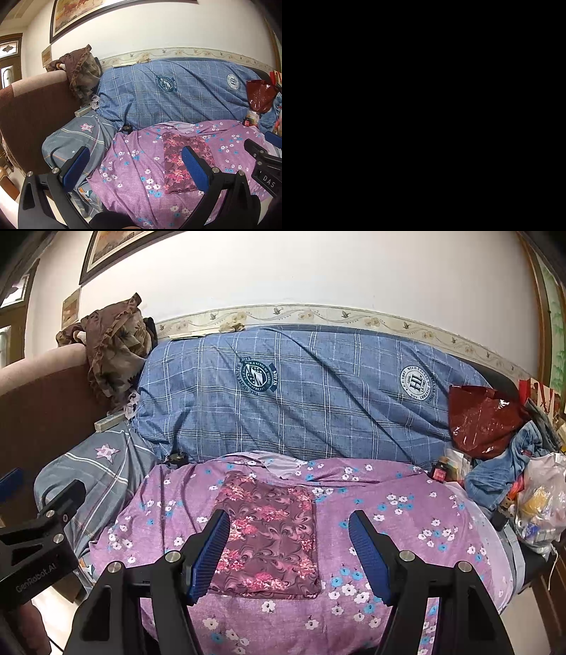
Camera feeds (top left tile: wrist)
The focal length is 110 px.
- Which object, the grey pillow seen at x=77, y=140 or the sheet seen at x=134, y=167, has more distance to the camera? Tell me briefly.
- The grey pillow is the more distant one.
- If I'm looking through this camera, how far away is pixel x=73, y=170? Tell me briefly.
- 7.3 cm.
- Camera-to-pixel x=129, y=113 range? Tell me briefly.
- 72.3 cm from the camera.
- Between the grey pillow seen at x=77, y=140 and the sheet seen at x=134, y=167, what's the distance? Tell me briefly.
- I'd say 30.5 cm.
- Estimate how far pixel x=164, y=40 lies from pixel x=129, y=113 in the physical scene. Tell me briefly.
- Close to 71.7 cm.
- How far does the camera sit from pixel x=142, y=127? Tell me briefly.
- Its depth is about 71.5 cm.
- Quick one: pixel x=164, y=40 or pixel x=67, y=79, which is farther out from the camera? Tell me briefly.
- That's pixel x=164, y=40.
